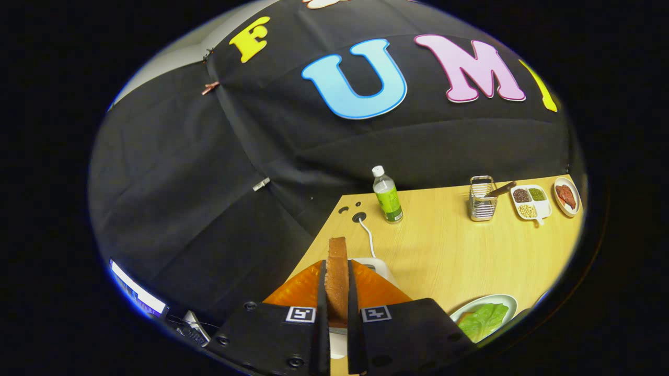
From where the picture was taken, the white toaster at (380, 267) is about 22.3 cm away.
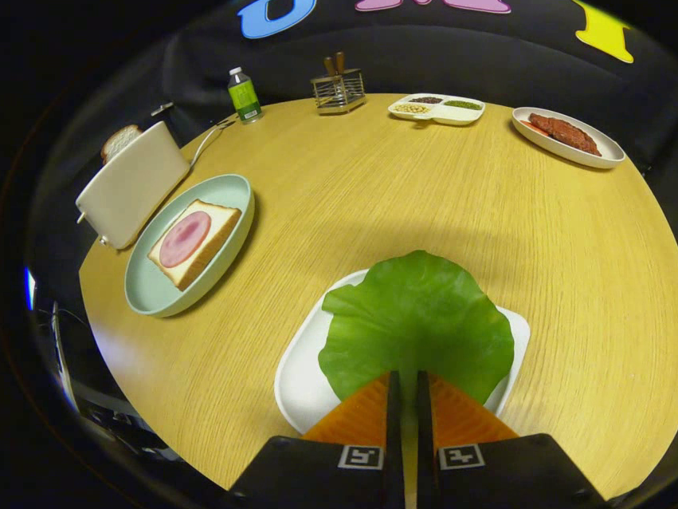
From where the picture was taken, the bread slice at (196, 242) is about 25.2 cm away.
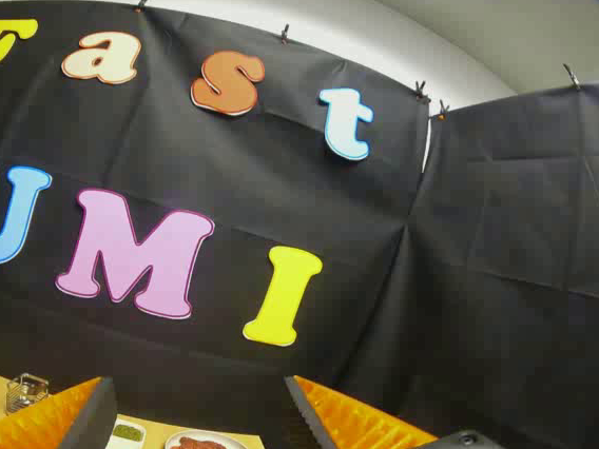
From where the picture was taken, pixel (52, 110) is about 68.8 cm away.
